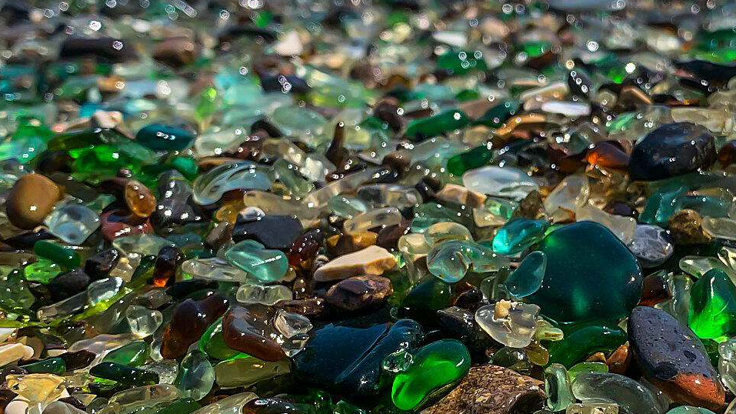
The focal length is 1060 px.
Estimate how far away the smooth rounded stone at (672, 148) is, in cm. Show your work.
Opposite edges: (630, 158), (714, 141)
Real size ≈ 2.4 cm
Size in the image = √((714 - 630)² + (158 - 141)²) = 86 px
Distance = focal length · real size / size in the image = 1060 · 2.4 / 86 = 29.6 cm
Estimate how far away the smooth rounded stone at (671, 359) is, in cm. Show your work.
Opposite edges: (643, 306), (698, 406)
Real size ≈ 2.3 cm
Size in the image = √((698 - 643)² + (406 - 306)²) = 114 px
Distance = focal length · real size / size in the image = 1060 · 2.3 / 114 = 21.4 cm
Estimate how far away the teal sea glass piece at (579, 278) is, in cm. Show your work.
Opposite edges: (529, 296), (640, 296)
Real size ≈ 2.5 cm
Size in the image = 640 - 529 = 111 px
Distance = focal length · real size / size in the image = 1060 · 2.5 / 111 = 23.9 cm
